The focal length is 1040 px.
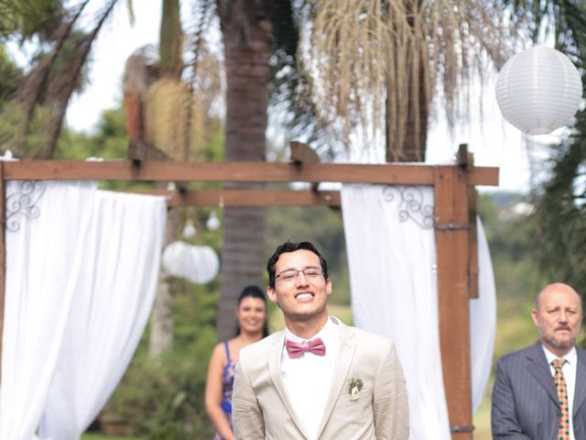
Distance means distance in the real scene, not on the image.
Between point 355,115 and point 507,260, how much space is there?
2500 cm

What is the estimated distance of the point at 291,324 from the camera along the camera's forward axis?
3.34m

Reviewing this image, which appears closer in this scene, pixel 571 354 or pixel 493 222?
pixel 571 354

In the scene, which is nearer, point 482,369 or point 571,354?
point 571,354

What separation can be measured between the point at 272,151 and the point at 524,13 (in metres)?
22.5

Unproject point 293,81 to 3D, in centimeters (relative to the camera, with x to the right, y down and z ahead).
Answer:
(0, -118, 891)

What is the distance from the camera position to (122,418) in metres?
11.7

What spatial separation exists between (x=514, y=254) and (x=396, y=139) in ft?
85.8

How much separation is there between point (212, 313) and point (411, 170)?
36.4ft

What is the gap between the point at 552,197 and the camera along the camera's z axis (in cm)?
866

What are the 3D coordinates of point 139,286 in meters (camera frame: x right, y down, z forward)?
(-0.83, 0.36, 5.62)

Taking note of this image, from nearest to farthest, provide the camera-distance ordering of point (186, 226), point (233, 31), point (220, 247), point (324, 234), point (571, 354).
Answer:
point (571, 354), point (233, 31), point (186, 226), point (220, 247), point (324, 234)

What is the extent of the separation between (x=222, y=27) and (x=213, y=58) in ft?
7.87

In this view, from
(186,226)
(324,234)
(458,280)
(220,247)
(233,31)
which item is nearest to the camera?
(458,280)

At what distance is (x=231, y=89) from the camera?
816cm

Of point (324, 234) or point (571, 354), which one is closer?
point (571, 354)

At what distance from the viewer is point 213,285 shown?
16.5 metres

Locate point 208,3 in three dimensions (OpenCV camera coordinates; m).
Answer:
(-0.65, -1.67, 8.04)

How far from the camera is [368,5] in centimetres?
554

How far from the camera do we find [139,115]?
36.8 ft

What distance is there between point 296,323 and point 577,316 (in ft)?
4.99

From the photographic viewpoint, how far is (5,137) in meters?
7.52

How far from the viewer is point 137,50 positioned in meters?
10.9
